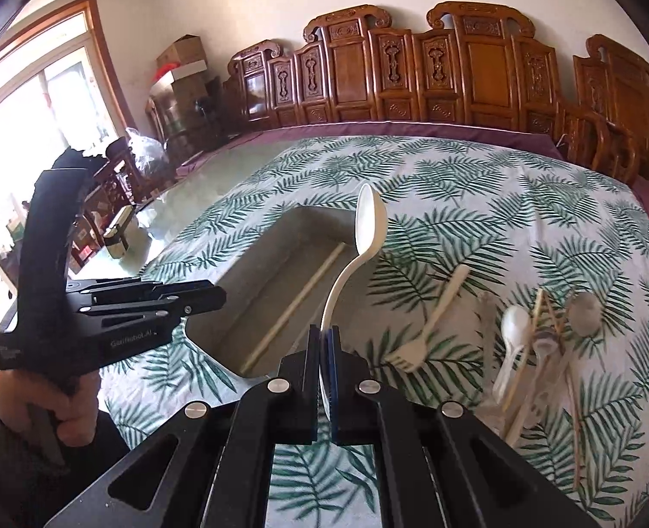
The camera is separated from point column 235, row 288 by 27.3 cm.
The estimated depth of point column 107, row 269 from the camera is 48.6 cm.
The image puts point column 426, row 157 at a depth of 48.3 cm.
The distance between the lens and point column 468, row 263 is 26.6 cm.
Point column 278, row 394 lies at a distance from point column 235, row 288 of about 21.4 cm.
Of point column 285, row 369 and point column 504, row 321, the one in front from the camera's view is point column 285, row 369.
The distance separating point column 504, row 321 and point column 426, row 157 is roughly 39.7 cm.
